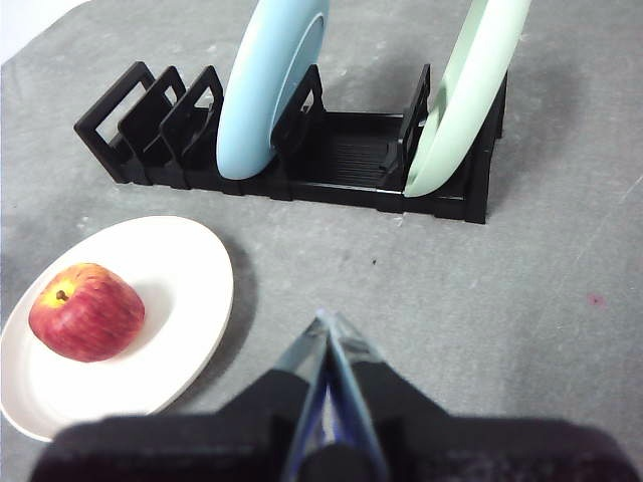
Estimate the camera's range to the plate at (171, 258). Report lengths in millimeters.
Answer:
417
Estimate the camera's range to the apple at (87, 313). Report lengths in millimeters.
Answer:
322
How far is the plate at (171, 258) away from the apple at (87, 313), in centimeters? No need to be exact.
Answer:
10
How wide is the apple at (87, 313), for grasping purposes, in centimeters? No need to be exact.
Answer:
7
